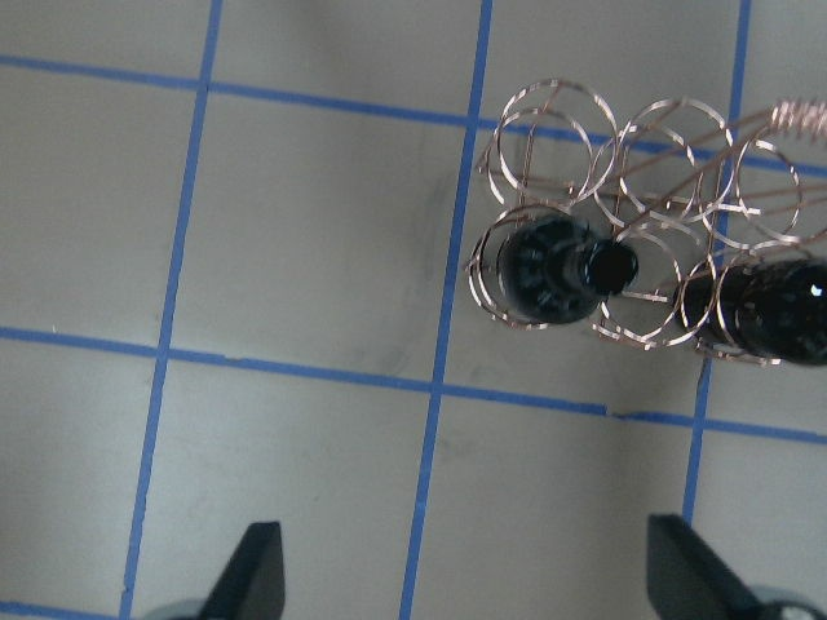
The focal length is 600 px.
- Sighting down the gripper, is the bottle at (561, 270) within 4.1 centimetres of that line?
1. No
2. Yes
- 1.
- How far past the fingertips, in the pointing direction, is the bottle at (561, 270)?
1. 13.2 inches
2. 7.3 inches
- 2.
